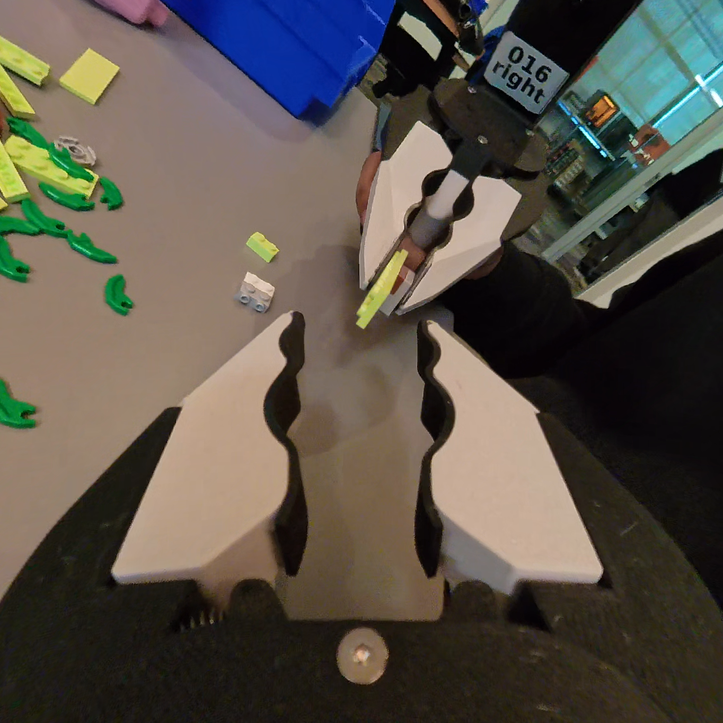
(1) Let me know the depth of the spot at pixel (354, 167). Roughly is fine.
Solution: 41 cm or so.
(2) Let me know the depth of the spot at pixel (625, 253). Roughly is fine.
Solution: 347 cm or so.
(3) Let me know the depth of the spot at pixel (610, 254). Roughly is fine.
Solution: 364 cm or so.
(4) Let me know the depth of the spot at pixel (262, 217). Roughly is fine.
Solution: 27 cm or so.
